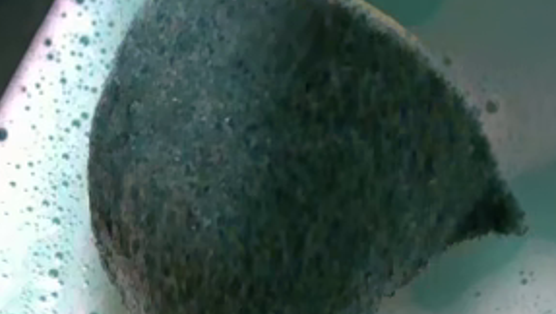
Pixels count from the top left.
Estimate the distance between the camera and the surface at (x=0, y=37).
=> Close to 0.100 m.
Estimate the distance between the camera and the dark green sponge at (x=272, y=173).
=> Close to 0.075 m.
Estimate the distance between the camera and the surface at (x=458, y=88).
=> Close to 0.117 m.
Estimate the distance between the camera and the surface at (x=260, y=95).
=> Close to 0.077 m.
Estimate the distance between the camera and the surface at (x=543, y=66).
=> Close to 0.119 m.
Estimate the distance between the camera and the surface at (x=93, y=49).
=> Close to 0.109 m.
